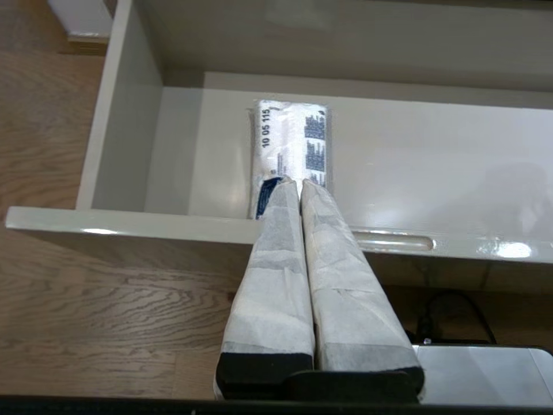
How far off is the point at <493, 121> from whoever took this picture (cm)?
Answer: 58.1 centimetres
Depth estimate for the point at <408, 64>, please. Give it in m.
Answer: 0.548 metres
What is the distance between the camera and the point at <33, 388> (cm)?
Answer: 78.1 centimetres
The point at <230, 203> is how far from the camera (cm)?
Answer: 52.4 centimetres
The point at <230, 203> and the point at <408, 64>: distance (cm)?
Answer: 32.4 centimetres
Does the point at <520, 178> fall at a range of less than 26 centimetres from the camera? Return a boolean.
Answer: false
